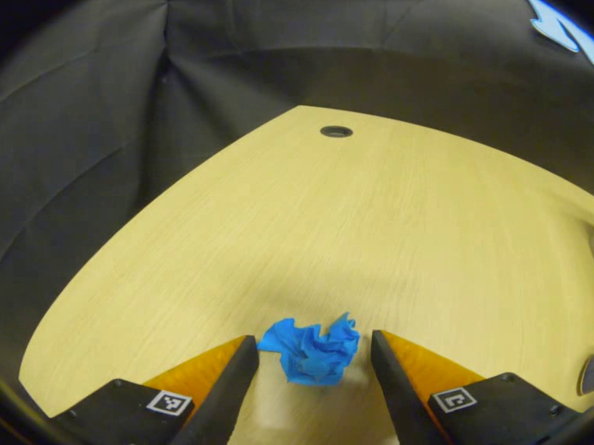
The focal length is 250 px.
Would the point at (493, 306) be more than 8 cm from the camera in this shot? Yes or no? Yes.
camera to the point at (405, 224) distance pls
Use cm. It's about 20.5 cm away.
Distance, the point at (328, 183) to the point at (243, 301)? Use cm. The distance is about 16.3 cm.
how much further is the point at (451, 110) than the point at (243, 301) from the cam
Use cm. I'd say 20.7 cm.
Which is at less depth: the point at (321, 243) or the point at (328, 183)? The point at (321, 243) is nearer the lens.
